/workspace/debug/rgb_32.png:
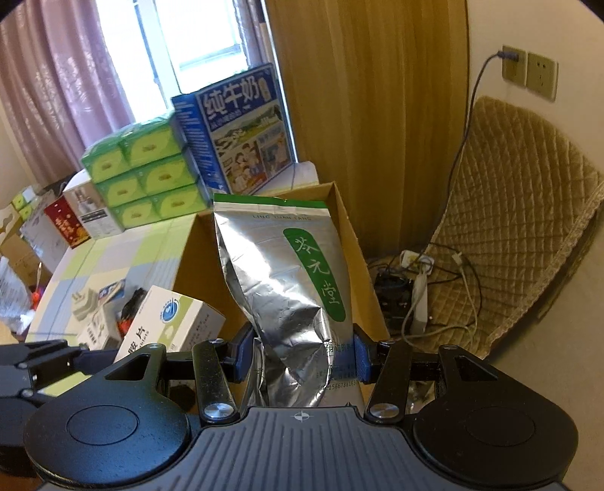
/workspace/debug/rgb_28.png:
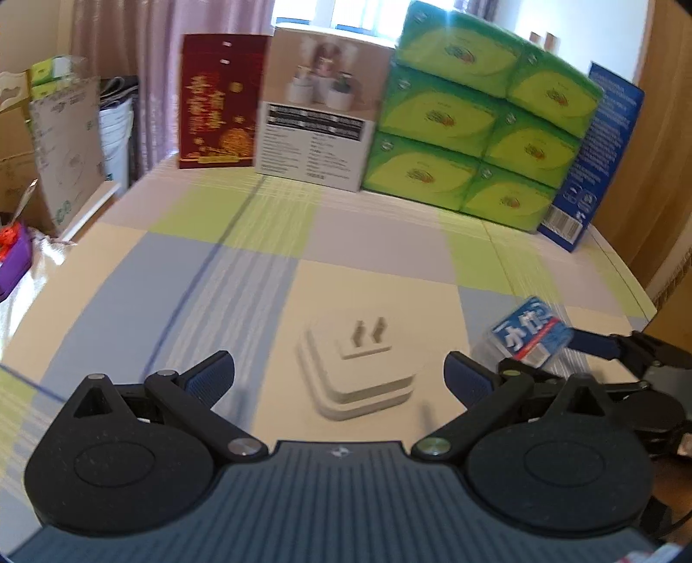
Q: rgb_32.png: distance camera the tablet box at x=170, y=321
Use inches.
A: ~6.7 in
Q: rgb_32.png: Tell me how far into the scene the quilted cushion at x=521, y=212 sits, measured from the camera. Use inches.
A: ~17.3 in
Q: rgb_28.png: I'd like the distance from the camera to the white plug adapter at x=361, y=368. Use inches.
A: ~6.7 in
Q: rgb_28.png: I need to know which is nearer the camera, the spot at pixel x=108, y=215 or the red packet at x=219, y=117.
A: the spot at pixel x=108, y=215
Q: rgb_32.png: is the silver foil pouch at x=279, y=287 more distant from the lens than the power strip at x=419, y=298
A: no
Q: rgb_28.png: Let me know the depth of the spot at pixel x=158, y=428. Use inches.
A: ~2.3 in
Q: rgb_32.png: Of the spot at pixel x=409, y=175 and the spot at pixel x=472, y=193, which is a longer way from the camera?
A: the spot at pixel x=409, y=175
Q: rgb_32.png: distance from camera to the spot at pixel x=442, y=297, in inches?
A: ~28.9 in
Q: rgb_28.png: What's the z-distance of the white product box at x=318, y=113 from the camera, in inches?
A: ~12.6 in
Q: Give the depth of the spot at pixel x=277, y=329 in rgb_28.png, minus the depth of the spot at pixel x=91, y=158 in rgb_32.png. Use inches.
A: -10.7 in
